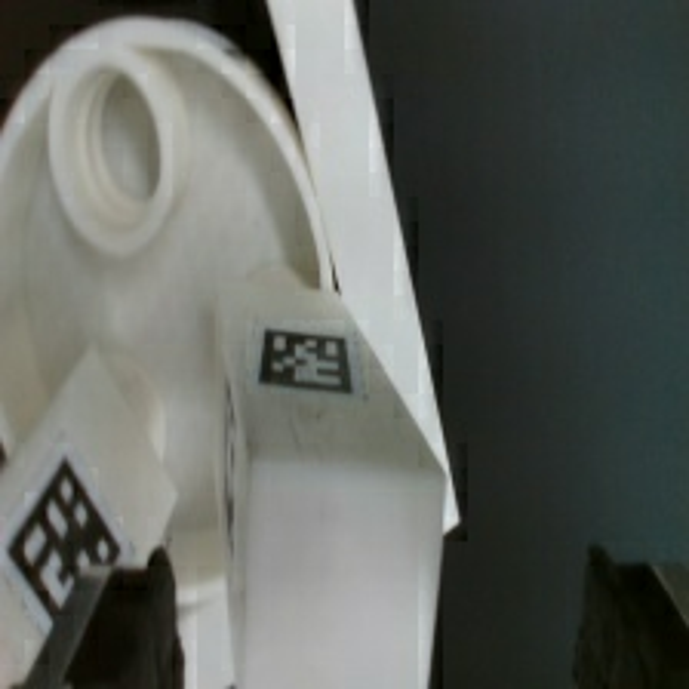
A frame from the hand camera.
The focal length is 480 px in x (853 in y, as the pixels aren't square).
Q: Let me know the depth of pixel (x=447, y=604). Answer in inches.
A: Roughly 8.0 in from the viewpoint.
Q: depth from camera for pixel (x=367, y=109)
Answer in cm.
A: That's 13.4 cm.
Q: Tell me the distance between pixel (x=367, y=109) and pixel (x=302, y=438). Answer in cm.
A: About 6.5 cm.
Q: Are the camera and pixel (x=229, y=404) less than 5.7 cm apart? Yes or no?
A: no
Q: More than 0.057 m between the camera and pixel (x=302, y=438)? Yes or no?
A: yes
